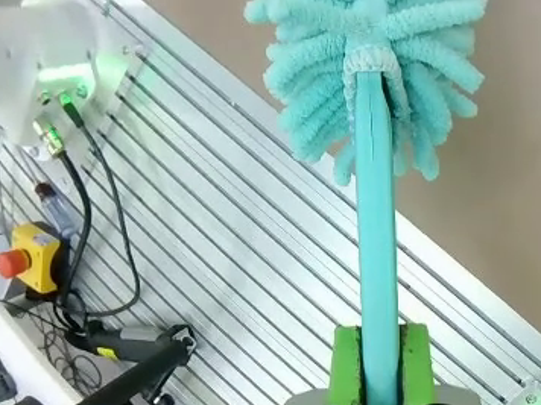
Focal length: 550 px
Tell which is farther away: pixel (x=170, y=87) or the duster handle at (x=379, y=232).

Pixel (x=170, y=87)

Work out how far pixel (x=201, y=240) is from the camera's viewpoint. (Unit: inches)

26.7 inches

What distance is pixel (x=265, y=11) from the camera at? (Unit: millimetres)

141 millimetres

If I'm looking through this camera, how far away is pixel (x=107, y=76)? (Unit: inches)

27.9 inches

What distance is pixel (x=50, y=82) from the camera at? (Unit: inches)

26.2 inches

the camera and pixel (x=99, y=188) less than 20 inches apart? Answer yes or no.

No

